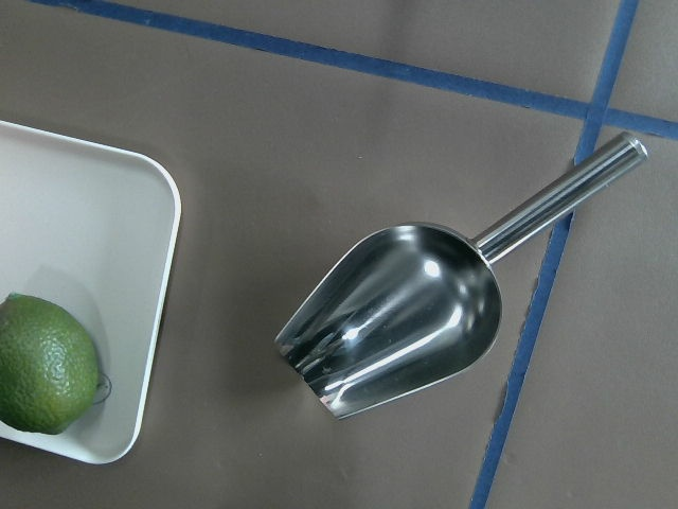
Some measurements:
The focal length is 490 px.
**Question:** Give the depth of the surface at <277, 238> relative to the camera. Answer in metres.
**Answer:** Looks like 0.325 metres.

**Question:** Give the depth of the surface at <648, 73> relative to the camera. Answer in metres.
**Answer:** Looks like 0.288 metres.

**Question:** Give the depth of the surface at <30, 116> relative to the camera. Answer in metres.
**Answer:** Looks like 0.332 metres.

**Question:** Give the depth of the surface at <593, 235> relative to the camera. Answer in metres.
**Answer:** Looks like 0.304 metres.

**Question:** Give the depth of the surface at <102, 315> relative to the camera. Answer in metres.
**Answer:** Looks like 0.340 metres.

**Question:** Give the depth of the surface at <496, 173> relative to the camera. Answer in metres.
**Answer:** Looks like 0.305 metres.

